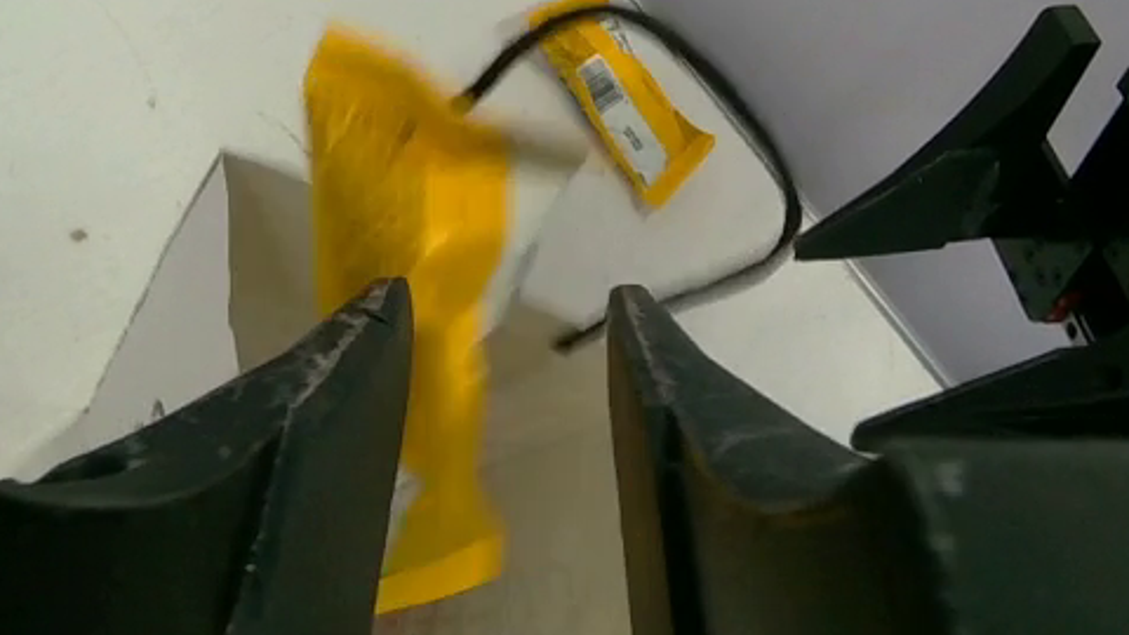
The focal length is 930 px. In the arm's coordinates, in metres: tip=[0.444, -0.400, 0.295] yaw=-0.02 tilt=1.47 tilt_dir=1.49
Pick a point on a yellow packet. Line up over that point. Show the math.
Yellow packet: at (655, 144)
Spot straight below the gripper: (158, 573)
Error right in the picture ≈ 0.220 m
Error up in the picture ≈ 0.257 m
Picture right, in the arm's axes = (cos(yaw), sin(yaw)) = (cos(-0.02), sin(-0.02)) = (1.000, -0.020)
Picture up, in the arm's axes = (-sin(yaw), cos(yaw)) = (0.020, 1.000)
Move = error right * picture right + error up * picture up = 0.220 * (1.000, -0.020) + 0.257 * (0.020, 1.000) = (0.225, 0.253) m
Target = tip + move = (0.444, -0.400) + (0.225, 0.253) = (0.669, -0.147) m
Distance to move = sqrt(0.225^2 + 0.253^2) = 0.339 m
Lined up before moving (within 0.02 m)? 0.339 >= 0.02, so no
